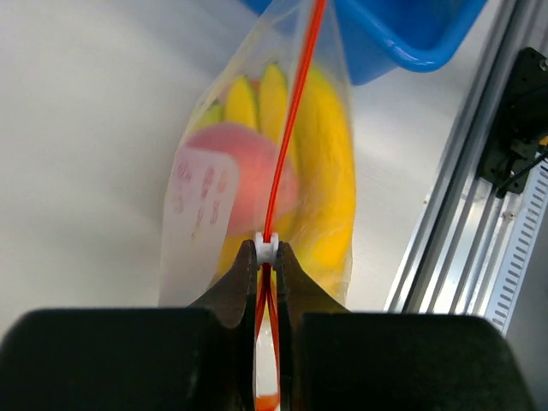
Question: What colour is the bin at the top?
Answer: Blue

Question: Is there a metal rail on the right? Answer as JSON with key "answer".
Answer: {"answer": "yes"}

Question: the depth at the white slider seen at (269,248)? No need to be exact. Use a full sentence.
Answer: The camera is separated from the white slider seen at (269,248) by 14 cm.

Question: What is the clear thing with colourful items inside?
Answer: A plastic bag

